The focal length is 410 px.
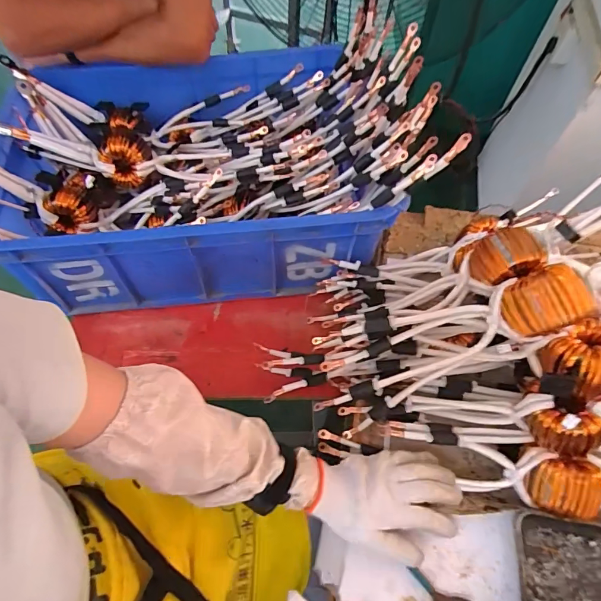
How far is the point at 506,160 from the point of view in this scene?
1674 mm

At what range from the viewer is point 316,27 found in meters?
1.196

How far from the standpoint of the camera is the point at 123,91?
0.759 m

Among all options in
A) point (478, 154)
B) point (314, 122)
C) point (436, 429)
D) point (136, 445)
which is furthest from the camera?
point (478, 154)

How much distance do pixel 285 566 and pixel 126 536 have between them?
0.218 m

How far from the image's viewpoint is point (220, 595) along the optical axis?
1.510 feet

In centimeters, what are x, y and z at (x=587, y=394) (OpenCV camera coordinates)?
(29.3, 9.6, 43.7)

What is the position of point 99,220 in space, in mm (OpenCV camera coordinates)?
(-342, -137, 679)

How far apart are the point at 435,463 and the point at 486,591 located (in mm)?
137

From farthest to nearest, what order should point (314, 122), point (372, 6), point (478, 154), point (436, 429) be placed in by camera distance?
point (478, 154), point (314, 122), point (372, 6), point (436, 429)

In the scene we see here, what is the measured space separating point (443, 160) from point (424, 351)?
0.783 feet

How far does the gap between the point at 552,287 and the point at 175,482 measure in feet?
1.369

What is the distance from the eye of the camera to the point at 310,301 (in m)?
0.715

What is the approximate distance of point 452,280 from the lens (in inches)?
21.38

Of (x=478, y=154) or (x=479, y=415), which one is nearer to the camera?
(x=479, y=415)

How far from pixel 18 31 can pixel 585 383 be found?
0.898m

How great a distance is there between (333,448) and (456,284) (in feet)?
0.882

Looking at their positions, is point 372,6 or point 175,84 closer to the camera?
point 372,6

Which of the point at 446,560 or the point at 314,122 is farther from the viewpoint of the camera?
the point at 314,122

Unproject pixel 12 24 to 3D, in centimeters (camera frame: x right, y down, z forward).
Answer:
(-43.6, -41.9, 60.2)

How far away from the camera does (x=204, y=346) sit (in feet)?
2.230

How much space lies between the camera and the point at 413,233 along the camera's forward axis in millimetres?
745

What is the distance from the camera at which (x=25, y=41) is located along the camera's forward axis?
63.4cm
